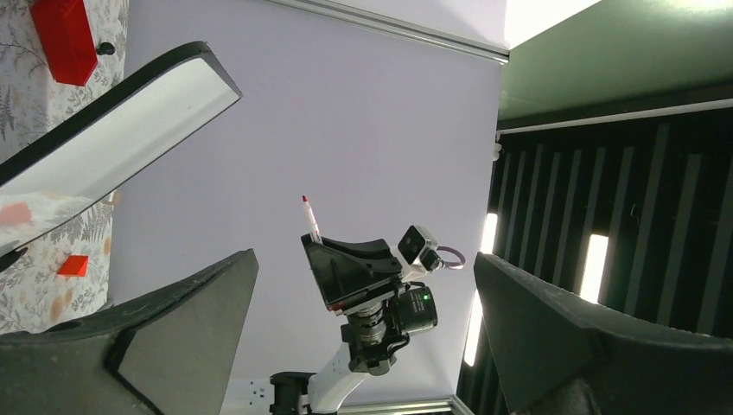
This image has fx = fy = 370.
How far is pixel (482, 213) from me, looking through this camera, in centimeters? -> I'd say 111.6 cm.
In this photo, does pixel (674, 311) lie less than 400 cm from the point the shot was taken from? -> yes
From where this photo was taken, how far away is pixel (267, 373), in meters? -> I'd say 0.964 m.
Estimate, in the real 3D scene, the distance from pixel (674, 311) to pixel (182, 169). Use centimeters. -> About 279.3 cm, straight-line.
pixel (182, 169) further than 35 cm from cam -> yes
